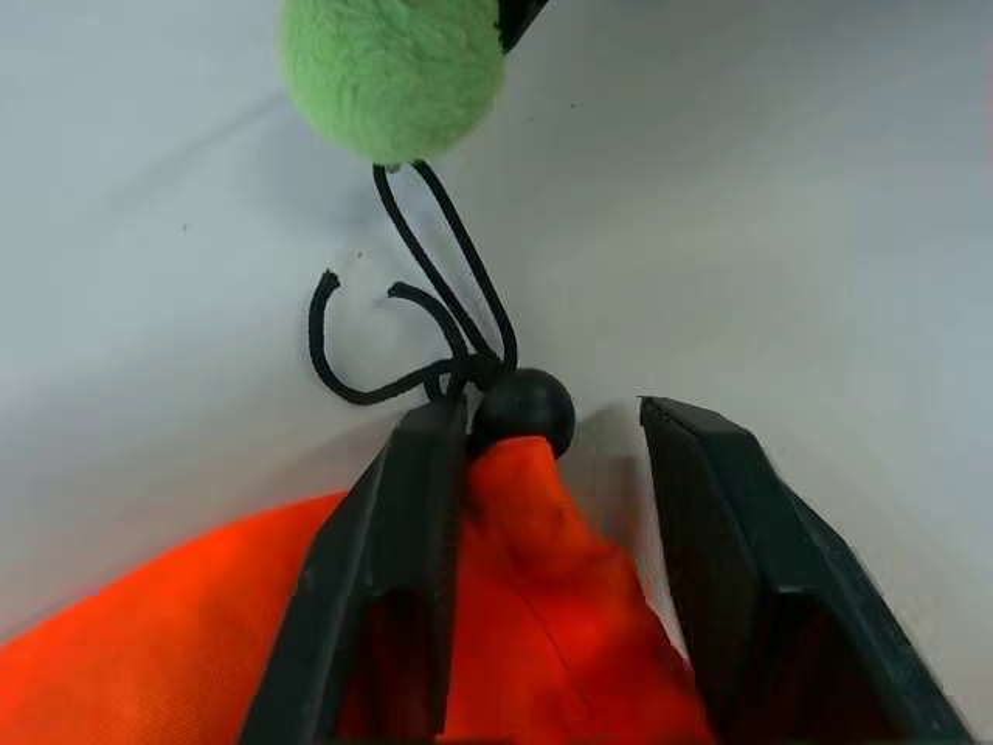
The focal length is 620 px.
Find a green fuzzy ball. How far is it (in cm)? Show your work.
Pixel: (394, 78)
Endpoints: (289, 82), (501, 82)
Size in the image = 501 - 289 = 212 px
Actual size ~ 3.1 cm
Depth = focal length * actual size / size in the image = 620 * 3.1 / 212 = 9.1 cm
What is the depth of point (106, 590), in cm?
8.7
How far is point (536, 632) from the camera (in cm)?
9.0
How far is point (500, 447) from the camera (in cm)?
10.0
